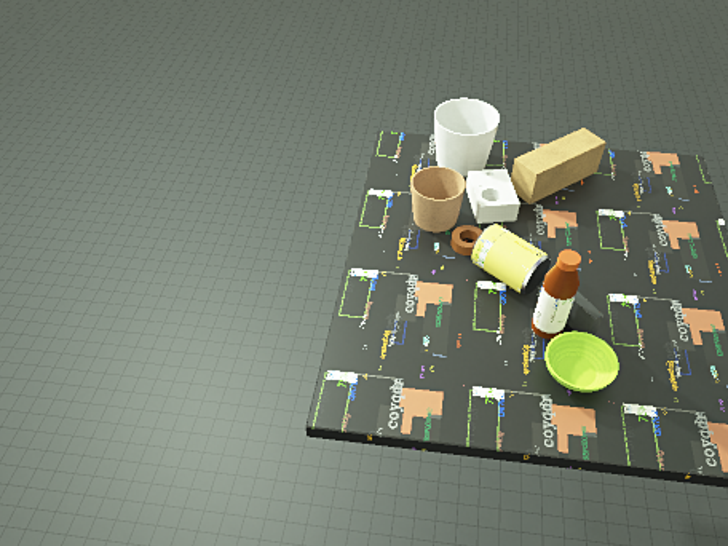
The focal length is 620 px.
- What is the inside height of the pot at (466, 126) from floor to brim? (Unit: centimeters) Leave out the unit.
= 9.7
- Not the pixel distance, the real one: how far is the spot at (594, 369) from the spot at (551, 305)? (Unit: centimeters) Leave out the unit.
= 11.7
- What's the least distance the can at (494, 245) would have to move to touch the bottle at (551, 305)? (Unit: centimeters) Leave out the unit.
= 3.6
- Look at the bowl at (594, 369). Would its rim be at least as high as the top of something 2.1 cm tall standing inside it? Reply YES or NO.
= YES.
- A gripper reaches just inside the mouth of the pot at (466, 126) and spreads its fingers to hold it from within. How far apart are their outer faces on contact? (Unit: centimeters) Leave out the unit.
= 11.8
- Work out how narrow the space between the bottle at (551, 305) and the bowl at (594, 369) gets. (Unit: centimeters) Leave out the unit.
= 1.6
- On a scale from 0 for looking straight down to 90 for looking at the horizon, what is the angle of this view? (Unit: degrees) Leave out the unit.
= 44
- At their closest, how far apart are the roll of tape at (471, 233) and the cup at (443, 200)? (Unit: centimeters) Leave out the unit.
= 1.8
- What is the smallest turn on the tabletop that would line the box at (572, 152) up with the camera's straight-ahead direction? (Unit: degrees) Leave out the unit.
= 58
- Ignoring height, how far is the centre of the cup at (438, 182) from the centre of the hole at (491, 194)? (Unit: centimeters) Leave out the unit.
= 10.0
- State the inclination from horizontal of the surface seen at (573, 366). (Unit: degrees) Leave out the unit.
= 0
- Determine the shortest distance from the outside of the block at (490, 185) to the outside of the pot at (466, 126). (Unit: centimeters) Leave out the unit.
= 2.9
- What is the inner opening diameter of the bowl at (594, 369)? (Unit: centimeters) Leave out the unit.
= 9.7
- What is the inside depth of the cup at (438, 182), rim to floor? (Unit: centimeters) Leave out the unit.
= 7.3
